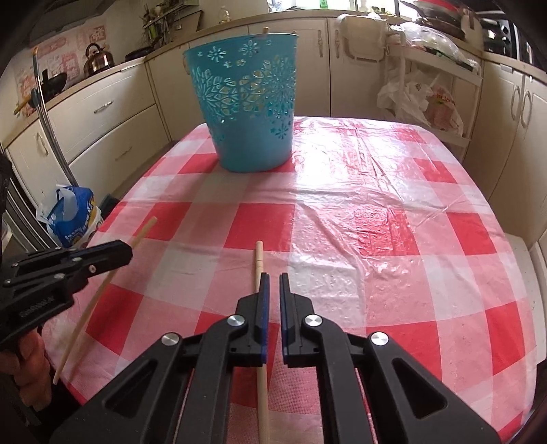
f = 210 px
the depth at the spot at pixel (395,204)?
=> 188mm
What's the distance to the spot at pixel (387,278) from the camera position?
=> 137mm
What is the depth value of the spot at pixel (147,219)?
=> 210mm
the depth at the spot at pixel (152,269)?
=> 162mm
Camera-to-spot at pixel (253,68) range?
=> 150mm
